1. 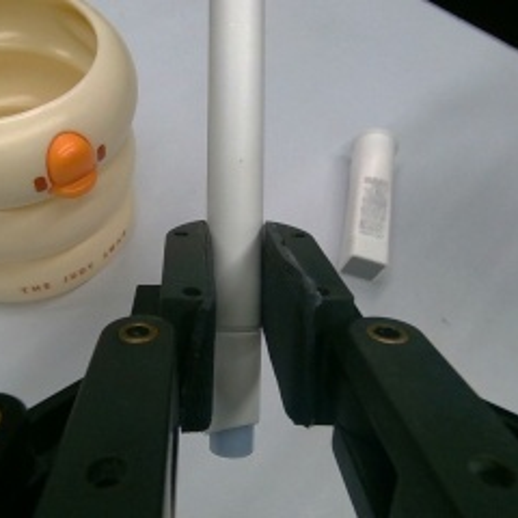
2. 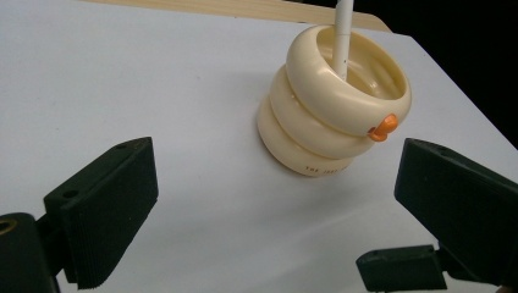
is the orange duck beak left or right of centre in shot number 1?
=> Left.
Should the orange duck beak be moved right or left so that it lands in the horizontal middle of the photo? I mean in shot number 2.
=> Left.
